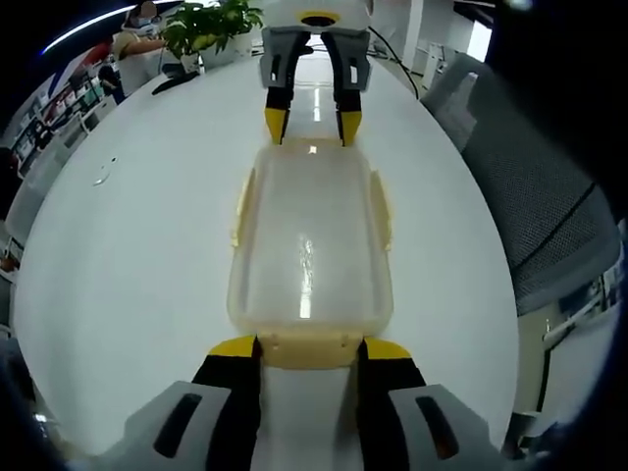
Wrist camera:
For this image, is the surface at x=363, y=287 less than 20cm away from the camera? Format: JSON -> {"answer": true}
For this image, is the surface at x=479, y=248 less than 29cm away from the camera? Format: JSON -> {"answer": true}
For this image, is the surface at x=365, y=97 less than 20cm away from the camera? Format: JSON -> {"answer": false}
For this image, is the surface at x=373, y=310 less than 30cm away from the camera? Format: JSON -> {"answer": true}
For this image, is the surface at x=430, y=235 less than 8.8cm away from the camera? Format: JSON -> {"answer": false}
For this image, is the surface at x=418, y=151 less than 50cm away from the camera? Format: JSON -> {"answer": true}
Distance between the surface at x=365, y=97 and the surface at x=479, y=248 please
[centimeters] Format: JSON -> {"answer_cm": 30.4}
Taking depth into account, what's the distance between the surface at x=430, y=235 and the surface at x=373, y=310? [centimeters] Format: JSON -> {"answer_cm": 8.7}
